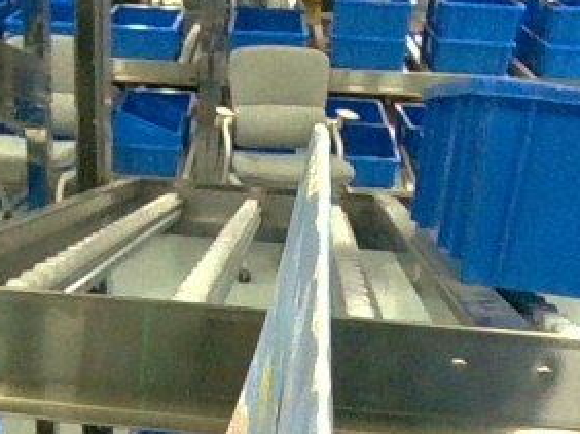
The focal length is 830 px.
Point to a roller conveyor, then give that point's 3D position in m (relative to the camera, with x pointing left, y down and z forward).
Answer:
(153, 233), at (0.198, 0.025, 1.184)

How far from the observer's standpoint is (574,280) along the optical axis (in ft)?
2.373

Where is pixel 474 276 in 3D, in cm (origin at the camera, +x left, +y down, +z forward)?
(-15.8, 5.3, 73.1)

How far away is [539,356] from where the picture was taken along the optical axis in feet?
1.898

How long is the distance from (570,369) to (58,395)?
367mm

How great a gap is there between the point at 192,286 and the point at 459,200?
0.826 feet

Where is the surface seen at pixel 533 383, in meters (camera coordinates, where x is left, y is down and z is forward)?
(-0.168, 0.117, 0.584)

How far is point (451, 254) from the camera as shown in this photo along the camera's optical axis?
29.83 inches

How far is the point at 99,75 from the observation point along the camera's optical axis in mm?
1241

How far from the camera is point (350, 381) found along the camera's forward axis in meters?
0.587

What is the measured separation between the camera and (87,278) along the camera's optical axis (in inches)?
33.19

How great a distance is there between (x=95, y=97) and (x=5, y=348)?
71.9 centimetres

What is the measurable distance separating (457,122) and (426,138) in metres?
0.160

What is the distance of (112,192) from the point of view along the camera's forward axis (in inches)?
48.91

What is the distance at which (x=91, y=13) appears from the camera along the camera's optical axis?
1.205 m
